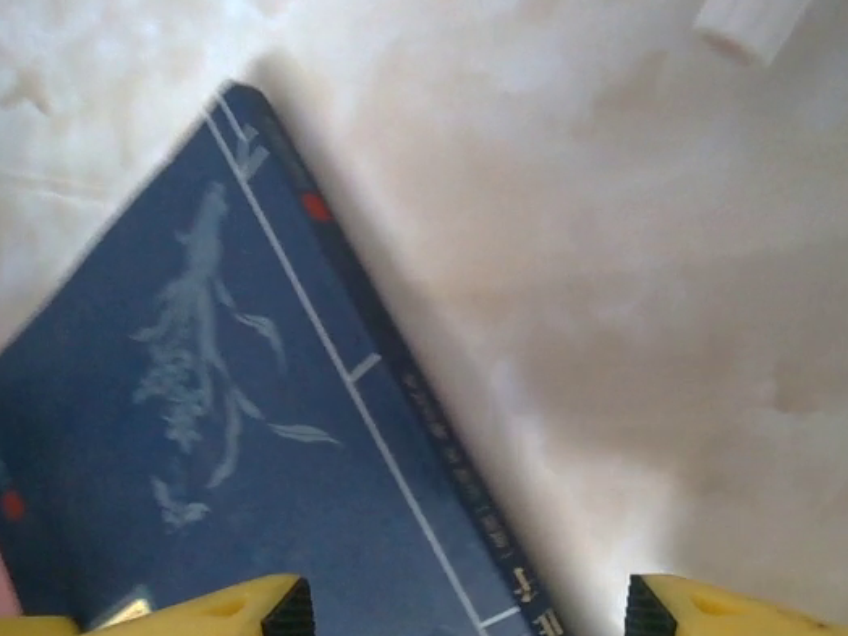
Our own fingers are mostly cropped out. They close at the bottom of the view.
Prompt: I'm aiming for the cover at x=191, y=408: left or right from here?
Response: The lateral correction needed for the cover at x=191, y=408 is to the left.

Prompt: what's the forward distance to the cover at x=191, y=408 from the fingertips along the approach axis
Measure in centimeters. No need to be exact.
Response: The remaining forward travel before the fingers are even with the cover at x=191, y=408 is 5 cm.

